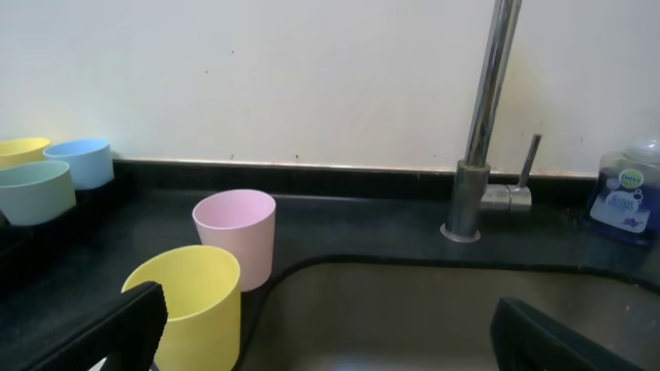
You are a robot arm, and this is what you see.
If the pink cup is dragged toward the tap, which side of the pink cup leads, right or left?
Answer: right
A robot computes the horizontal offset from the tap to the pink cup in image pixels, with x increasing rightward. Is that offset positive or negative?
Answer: negative
